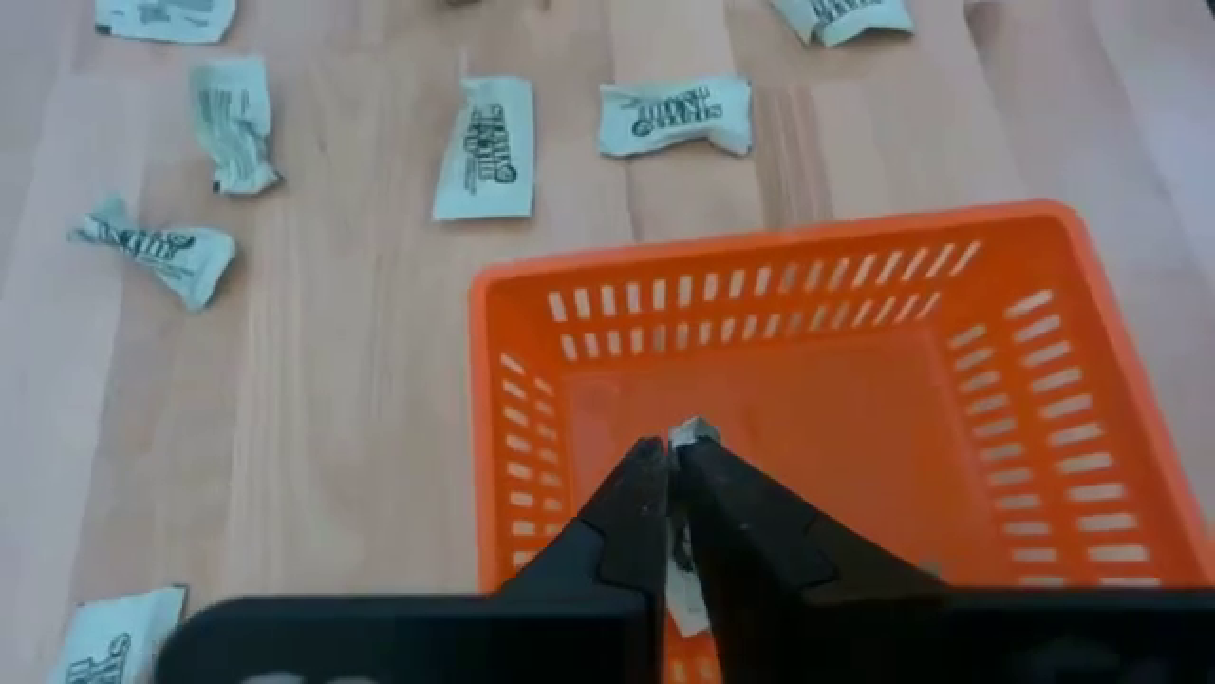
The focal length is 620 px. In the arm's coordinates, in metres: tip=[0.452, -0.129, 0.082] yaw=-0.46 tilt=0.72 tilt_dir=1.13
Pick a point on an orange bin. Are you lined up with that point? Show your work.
Orange bin: pixel (897, 350)
Where the gripper would land, going straight down: (652, 509)
Offset right in the picture ≈ 0.080 m
Offset up in the picture ≈ 0.048 m
Picture right, in the arm's axes = (cos(yaw), sin(yaw)) = (cos(-0.46), sin(-0.46)) = (0.896, -0.444)
Picture up, in the arm's axes = (-sin(yaw), cos(yaw)) = (0.444, 0.896)
Move = offset right × picture right + offset up × picture up = 0.080 × (0.896, -0.444) + 0.048 × (0.444, 0.896) = (0.093, 0.007) m
Target = tip + move = (0.452, -0.129) + (0.093, 0.007) = (0.545, -0.122) m
Length of the move = √(0.093² + 0.007²) = 0.093 m
Lined up (within 0.02 m)? 0.093 ≥ 0.02, so no
